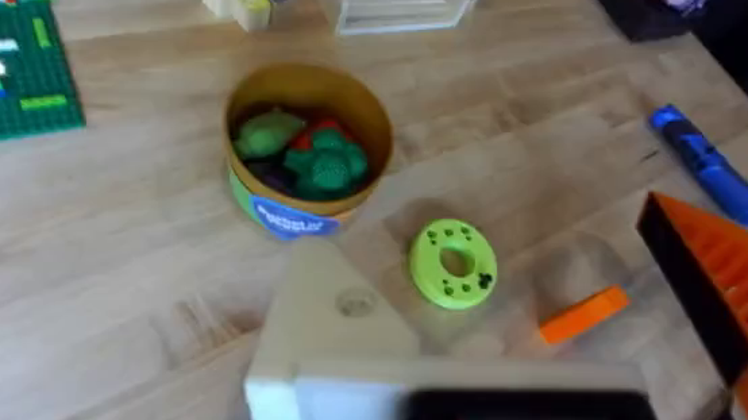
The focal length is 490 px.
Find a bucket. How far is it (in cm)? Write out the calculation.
Location: (317, 92)
Edges: (228, 159), (391, 137)
Apparent span = sqrt((391 - 228)^2 + (159 - 137)^2) = 164 px
True span ≈ 13.6 cm
Distance from the camera = focal length * true span / apparent span = 490 * 13.6 / 164 = 40.6 cm
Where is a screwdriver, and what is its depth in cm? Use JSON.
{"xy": [735, 195], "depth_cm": 67.4}
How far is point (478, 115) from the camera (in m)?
0.62
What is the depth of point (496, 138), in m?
0.61
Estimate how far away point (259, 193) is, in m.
0.37
